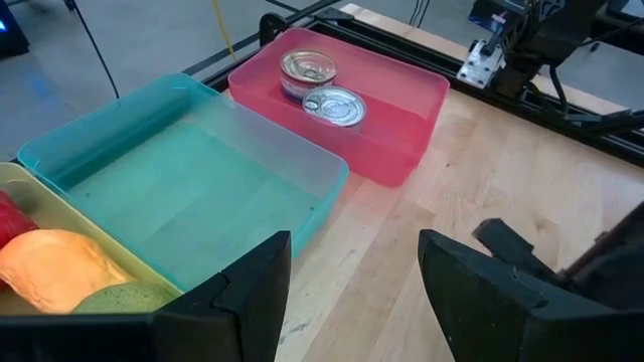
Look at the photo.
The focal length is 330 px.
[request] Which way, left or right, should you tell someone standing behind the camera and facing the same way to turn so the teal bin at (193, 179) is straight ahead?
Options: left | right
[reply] left
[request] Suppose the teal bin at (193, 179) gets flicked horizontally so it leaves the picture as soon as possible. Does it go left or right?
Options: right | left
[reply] left
